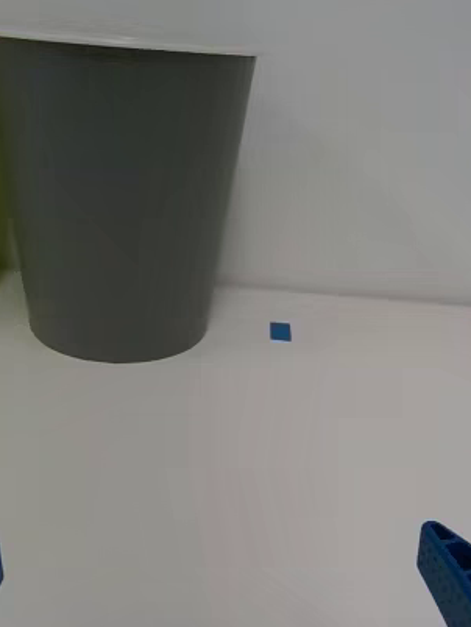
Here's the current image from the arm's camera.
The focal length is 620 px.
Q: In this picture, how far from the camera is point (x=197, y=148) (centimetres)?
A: It's roughly 43.3 centimetres from the lens.
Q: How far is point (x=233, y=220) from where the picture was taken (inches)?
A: Maybe 25.5 inches.
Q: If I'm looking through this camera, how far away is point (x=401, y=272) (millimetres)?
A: 677 millimetres from the camera.
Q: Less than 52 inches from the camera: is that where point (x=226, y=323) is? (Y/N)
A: Y.
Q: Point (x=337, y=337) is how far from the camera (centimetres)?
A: I'd estimate 58.1 centimetres.
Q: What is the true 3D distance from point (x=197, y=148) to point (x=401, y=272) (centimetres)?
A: ~32.6 centimetres
